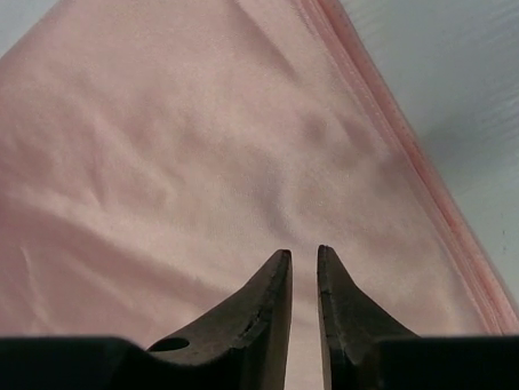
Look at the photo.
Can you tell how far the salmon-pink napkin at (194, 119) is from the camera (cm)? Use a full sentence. From the viewpoint of this photo, the salmon-pink napkin is 19.3 cm away.
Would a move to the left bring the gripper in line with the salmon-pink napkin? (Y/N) Y
